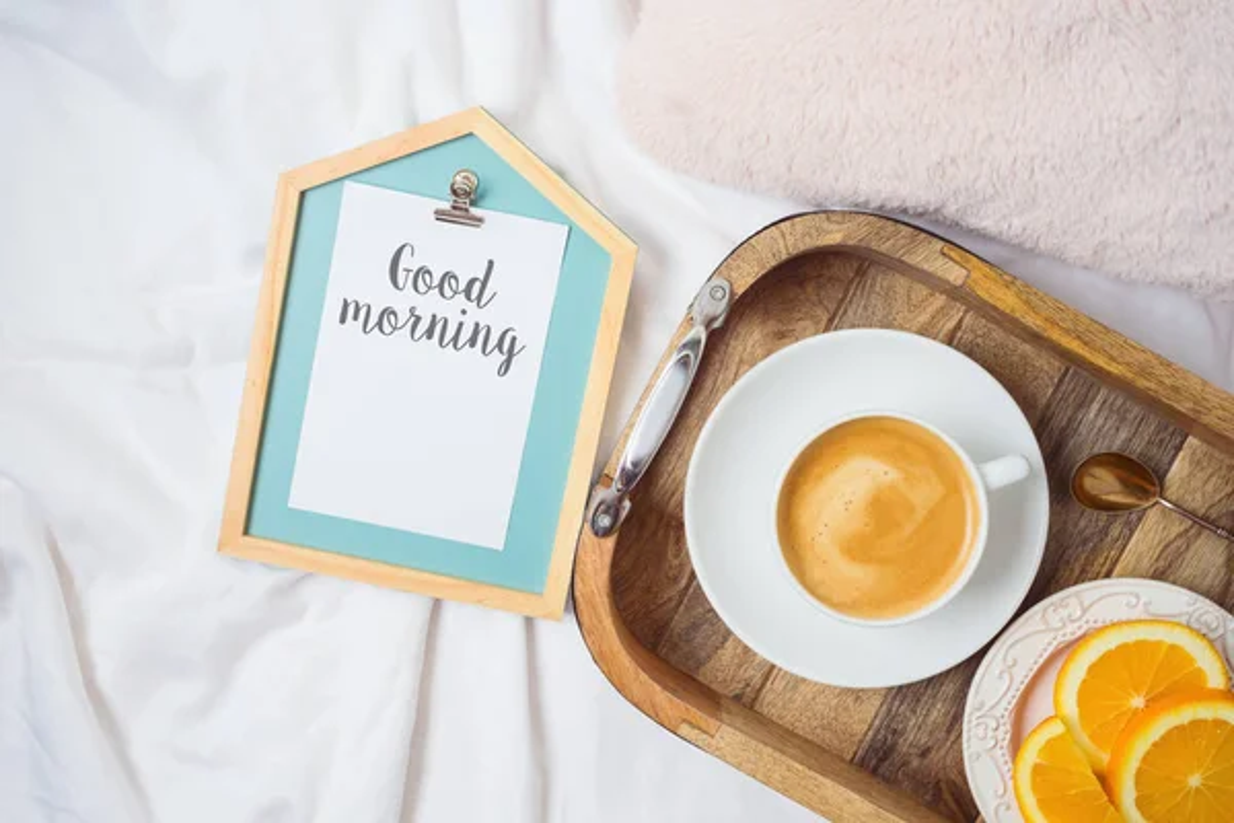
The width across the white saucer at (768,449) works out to 15 centimetres.
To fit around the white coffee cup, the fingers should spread 8 centimetres.
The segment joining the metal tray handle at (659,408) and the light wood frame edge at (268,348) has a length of 18 centimetres.
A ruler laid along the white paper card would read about 15 centimetres.
